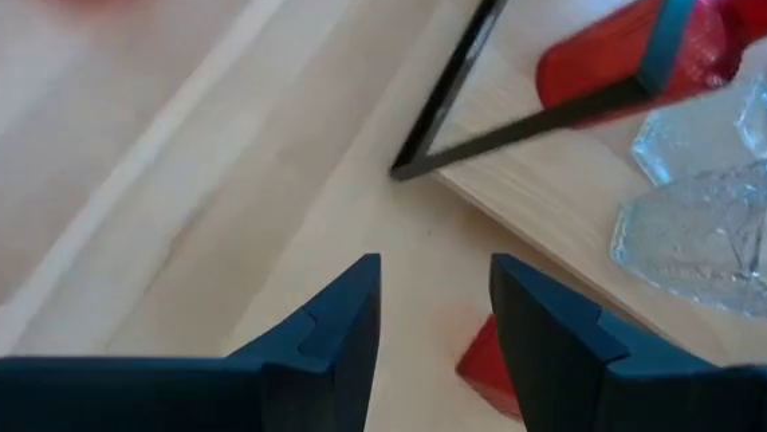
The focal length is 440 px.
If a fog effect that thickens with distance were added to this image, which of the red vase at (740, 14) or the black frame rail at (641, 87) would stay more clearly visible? the black frame rail
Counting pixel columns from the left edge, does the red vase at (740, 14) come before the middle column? no
